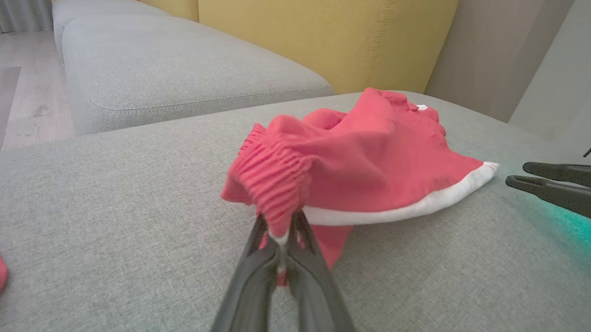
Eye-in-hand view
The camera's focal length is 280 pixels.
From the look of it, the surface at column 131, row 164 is 22 cm from the camera.
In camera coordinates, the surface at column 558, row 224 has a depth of 25 cm.
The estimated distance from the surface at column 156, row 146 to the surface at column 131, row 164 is 4 cm.
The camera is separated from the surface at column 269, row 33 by 96 cm.
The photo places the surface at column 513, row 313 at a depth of 16 cm.
